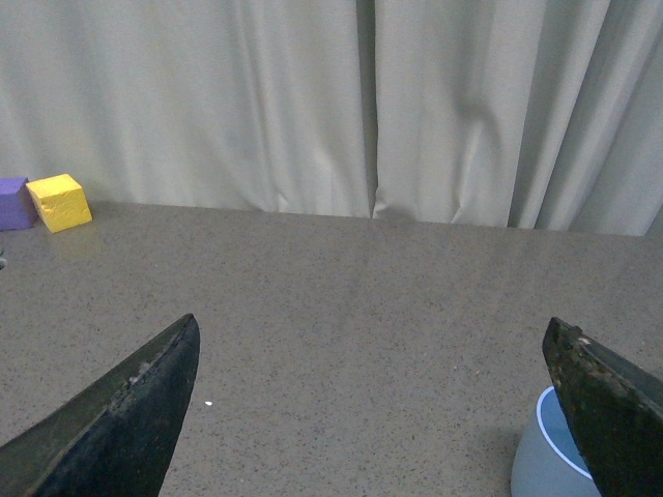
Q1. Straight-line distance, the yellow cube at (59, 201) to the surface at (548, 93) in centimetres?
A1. 73.8

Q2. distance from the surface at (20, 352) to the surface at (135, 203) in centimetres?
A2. 34.8

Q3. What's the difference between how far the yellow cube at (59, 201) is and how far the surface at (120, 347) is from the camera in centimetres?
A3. 17.1

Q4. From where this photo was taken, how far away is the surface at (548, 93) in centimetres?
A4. 60.3

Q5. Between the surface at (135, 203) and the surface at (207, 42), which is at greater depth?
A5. surface at (135, 203)

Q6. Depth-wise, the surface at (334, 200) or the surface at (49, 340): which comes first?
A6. surface at (49, 340)

